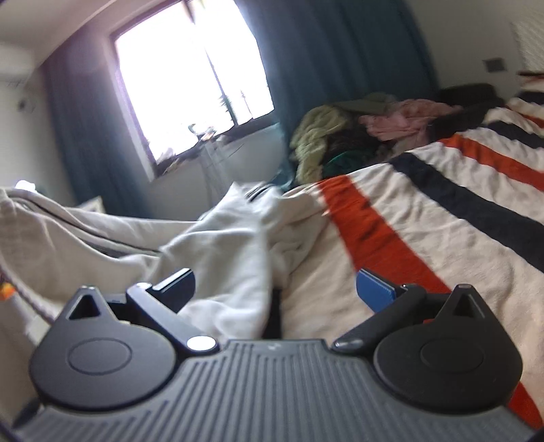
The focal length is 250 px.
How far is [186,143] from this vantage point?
1.953m

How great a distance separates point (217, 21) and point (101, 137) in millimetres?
1387

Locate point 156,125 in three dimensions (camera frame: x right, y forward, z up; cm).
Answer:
(-104.5, 189.2, 76.0)

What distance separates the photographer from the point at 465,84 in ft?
4.416

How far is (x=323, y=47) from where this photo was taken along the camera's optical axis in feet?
5.102

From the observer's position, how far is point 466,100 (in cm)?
130.6

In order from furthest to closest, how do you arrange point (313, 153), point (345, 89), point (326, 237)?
point (345, 89)
point (313, 153)
point (326, 237)

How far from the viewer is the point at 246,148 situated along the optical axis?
5.971 feet

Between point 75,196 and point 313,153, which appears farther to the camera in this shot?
point 75,196

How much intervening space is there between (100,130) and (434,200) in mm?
2297

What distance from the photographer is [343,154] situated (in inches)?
51.91

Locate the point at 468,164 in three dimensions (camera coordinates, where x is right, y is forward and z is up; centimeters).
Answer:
(45.7, 47.5, 12.1)

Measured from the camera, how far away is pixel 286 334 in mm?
282

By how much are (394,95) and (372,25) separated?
2.036 ft

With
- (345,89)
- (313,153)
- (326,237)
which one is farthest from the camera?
(345,89)

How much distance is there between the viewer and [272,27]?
1494 mm

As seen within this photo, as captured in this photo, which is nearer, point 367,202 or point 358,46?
point 367,202

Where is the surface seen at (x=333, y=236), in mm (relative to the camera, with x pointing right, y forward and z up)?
(101, 461, -40)

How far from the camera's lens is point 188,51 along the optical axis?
1717mm

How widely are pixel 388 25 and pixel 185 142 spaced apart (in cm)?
197.3

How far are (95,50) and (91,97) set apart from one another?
500mm

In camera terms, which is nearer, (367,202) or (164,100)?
(367,202)

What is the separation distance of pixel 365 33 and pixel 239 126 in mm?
1288
